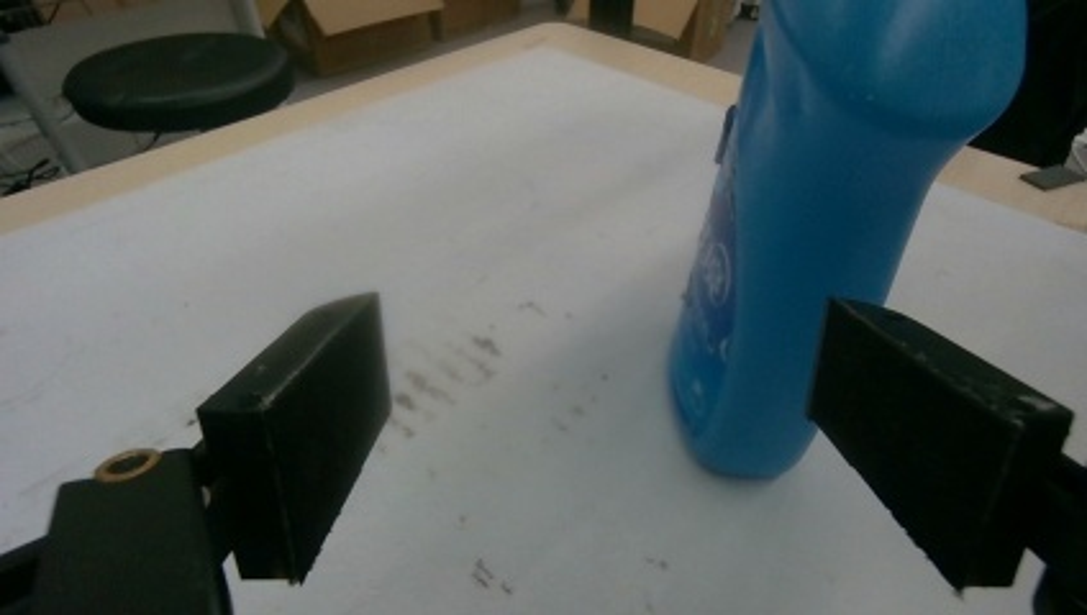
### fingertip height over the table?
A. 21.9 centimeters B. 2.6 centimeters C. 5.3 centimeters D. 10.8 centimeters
D

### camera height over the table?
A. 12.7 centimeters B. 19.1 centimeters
B

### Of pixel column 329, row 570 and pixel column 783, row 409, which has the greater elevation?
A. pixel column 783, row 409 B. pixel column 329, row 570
A

